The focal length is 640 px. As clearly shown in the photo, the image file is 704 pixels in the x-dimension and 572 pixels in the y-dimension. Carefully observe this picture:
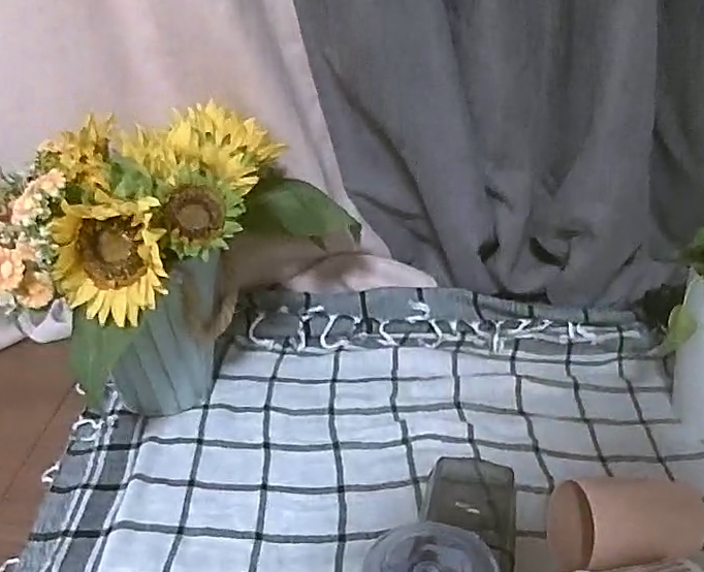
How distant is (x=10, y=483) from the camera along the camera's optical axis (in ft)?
1.589

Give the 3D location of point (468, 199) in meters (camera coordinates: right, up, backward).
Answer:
(0.116, 0.090, -0.634)

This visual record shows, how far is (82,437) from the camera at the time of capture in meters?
0.538

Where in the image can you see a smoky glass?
[469, 497]

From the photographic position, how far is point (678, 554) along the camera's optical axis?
36.7 centimetres

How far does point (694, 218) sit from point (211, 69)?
1.722 ft

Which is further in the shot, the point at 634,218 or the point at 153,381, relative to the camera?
the point at 634,218

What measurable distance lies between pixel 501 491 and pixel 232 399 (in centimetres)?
28.6

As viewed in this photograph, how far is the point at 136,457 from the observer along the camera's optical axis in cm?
51.0

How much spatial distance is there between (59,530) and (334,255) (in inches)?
16.48

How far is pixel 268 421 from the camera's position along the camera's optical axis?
556 mm

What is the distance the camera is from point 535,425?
55.1 centimetres

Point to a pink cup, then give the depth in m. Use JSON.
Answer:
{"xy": [627, 520], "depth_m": 0.363}

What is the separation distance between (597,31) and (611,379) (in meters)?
0.349

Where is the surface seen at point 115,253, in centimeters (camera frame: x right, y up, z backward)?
(-16.6, 2.9, -43.0)

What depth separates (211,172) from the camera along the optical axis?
1.514 ft

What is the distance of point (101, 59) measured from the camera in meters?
0.570

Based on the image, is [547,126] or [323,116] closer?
[547,126]

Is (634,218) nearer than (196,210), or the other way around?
(196,210)
